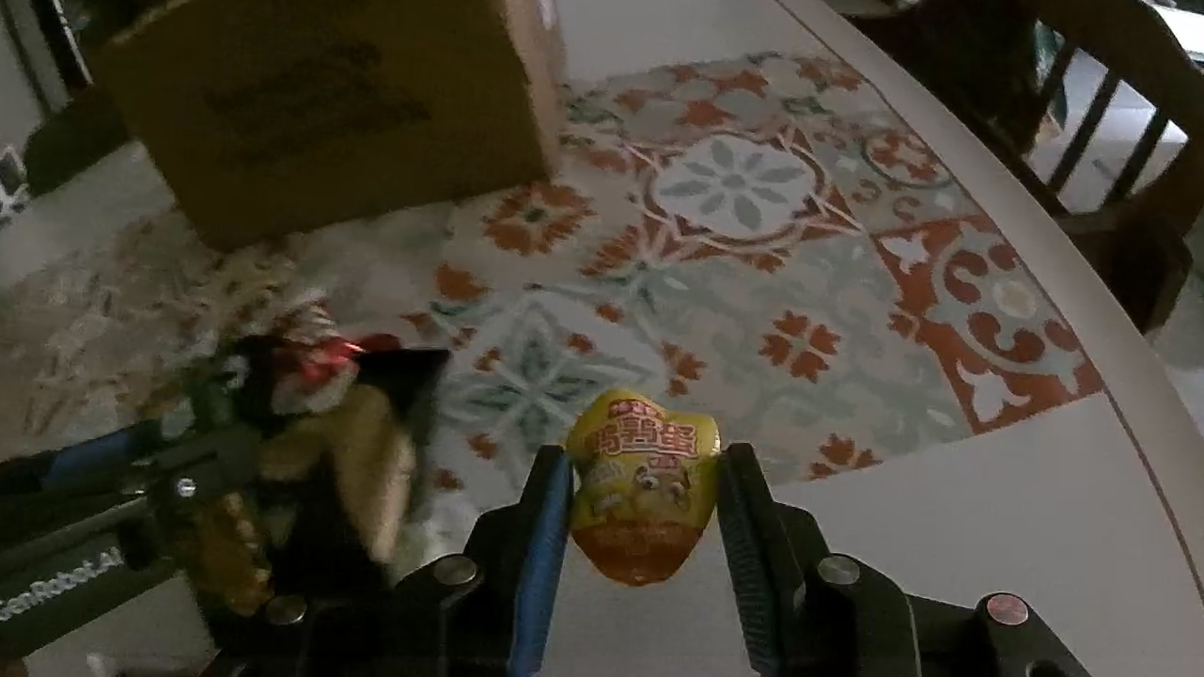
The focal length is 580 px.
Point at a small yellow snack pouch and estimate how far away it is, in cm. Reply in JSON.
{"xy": [640, 485], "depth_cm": 10.7}
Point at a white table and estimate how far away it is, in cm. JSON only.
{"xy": [917, 503], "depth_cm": 14.5}
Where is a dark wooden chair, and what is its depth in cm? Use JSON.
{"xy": [1105, 98], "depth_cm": 31.2}
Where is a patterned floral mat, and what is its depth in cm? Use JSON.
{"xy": [729, 241], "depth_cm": 22.8}
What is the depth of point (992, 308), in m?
0.187
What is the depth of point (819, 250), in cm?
21.8
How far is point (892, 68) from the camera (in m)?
0.319
